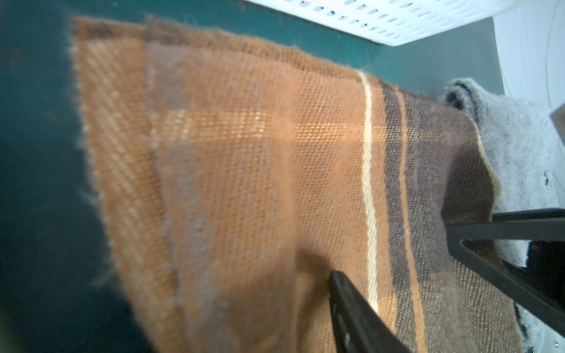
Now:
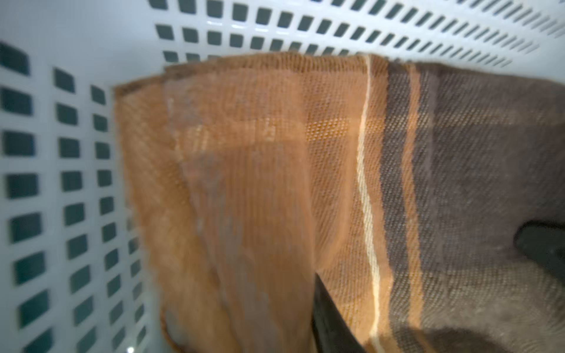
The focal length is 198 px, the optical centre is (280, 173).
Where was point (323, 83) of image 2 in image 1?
moved
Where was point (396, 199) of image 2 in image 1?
moved
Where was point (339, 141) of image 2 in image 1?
moved
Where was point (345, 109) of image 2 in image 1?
moved
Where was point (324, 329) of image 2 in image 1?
on the gripper
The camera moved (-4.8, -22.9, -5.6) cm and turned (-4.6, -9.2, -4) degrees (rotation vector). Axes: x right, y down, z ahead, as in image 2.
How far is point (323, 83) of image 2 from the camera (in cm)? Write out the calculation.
Match in image 1: it moved, so can't triangulate
Estimated depth: about 10.0 cm
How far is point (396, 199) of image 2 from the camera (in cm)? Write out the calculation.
Match in image 1: it moved, so can't triangulate
Estimated depth: about 10.8 cm
